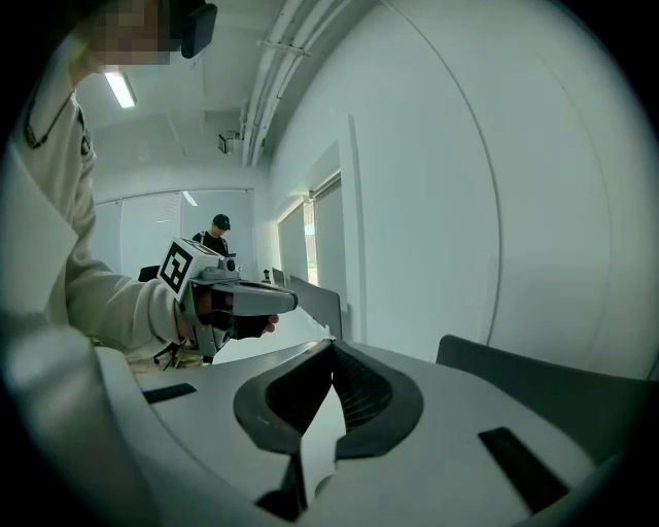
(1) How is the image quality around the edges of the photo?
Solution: The corners are black from the fisheye lens, and the lower left is blurry.
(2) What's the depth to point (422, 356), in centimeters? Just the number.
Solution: 43.4
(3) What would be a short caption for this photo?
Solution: Fisheye gripper view of two people in a white room
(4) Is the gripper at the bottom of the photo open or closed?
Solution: Closed or nearly closed, with the tips together.
